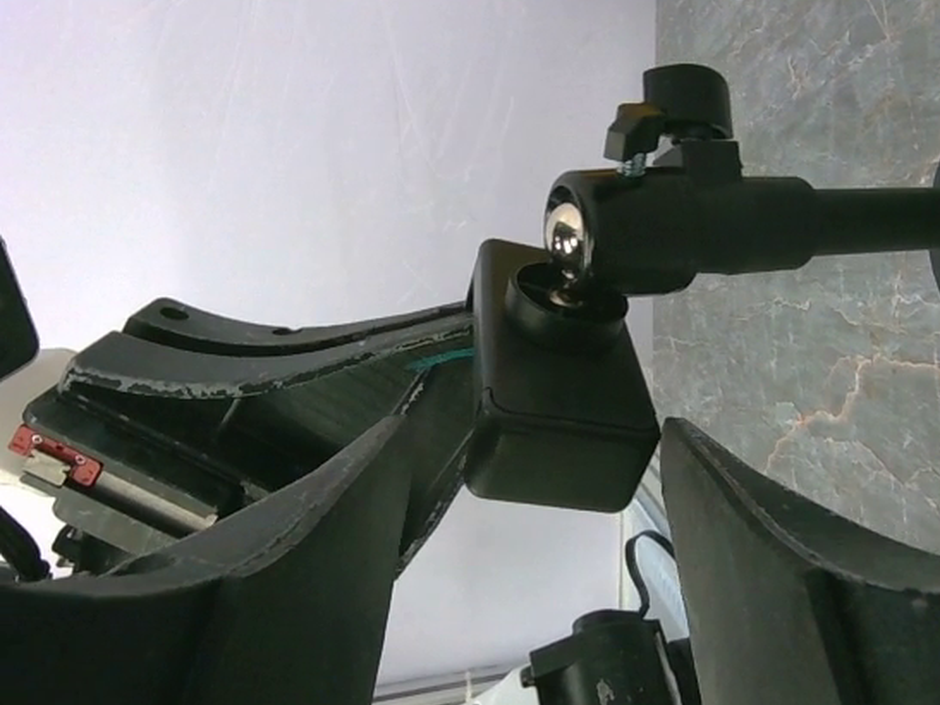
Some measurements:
Centering the tool tip on the small red tag near (x=50, y=451) calls for a sideways translation of 116 mm to the left.
